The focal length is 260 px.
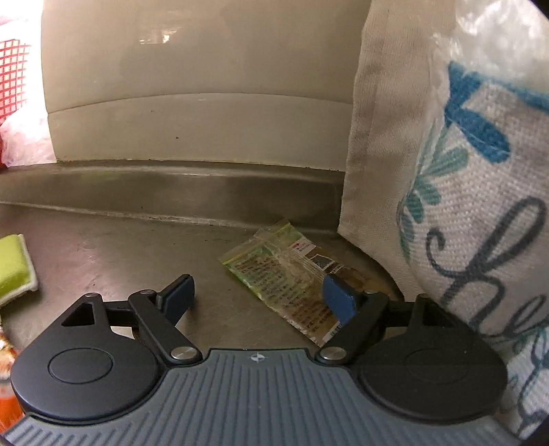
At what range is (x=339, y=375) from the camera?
0.162 feet

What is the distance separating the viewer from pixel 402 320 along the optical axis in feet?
0.27

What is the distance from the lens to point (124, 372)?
0.149 ft

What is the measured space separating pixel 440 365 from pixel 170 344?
73 millimetres

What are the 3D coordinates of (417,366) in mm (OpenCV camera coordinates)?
(38, 36, 47)

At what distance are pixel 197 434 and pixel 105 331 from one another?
4.5 centimetres

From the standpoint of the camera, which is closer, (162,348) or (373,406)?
(373,406)

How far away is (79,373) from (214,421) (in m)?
0.04

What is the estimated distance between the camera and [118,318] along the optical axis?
0.08 meters

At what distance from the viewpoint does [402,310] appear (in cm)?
8.3

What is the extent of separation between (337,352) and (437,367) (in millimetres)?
28

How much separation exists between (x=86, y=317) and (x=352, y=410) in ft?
0.30

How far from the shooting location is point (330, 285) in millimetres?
123

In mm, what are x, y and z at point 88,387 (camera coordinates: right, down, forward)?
(-40, 37, 37)

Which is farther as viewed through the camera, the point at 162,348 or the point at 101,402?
the point at 162,348

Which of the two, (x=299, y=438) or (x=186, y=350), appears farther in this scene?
(x=186, y=350)

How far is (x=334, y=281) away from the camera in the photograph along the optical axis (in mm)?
121

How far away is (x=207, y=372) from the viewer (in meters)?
0.05

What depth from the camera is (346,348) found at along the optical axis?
0.06m

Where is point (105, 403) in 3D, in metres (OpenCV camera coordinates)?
(-0.033, 0.037, 0.034)
